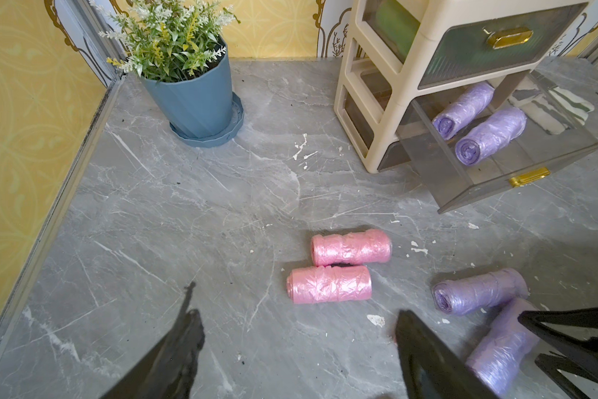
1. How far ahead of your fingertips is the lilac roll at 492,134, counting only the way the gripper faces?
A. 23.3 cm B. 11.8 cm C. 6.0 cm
A.
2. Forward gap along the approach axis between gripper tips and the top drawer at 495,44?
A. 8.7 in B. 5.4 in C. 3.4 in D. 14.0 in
A.
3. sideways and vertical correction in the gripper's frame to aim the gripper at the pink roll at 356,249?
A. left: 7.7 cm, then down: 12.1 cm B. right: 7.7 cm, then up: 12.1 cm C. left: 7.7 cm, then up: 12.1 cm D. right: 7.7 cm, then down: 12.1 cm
D.
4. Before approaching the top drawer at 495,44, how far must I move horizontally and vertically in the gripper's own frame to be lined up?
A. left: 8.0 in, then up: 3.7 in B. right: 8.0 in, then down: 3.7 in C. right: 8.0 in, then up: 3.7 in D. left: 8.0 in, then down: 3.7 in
C.
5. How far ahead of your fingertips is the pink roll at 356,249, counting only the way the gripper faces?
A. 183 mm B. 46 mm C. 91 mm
A.
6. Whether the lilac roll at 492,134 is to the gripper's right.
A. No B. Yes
B.
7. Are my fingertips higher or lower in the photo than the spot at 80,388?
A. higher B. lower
A.
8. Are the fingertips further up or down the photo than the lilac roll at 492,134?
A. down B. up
A.
